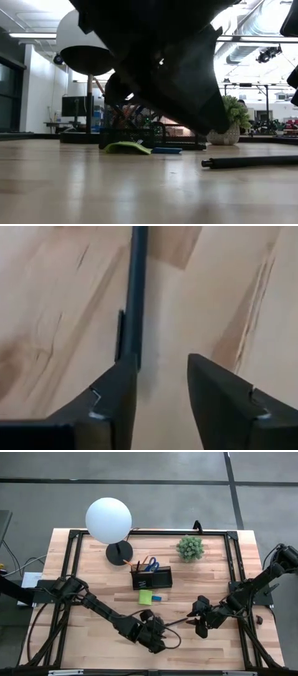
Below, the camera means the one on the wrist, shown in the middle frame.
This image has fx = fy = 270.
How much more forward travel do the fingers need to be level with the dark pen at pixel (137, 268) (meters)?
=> Close to 0.062 m.
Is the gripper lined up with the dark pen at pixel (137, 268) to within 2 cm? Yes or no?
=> no
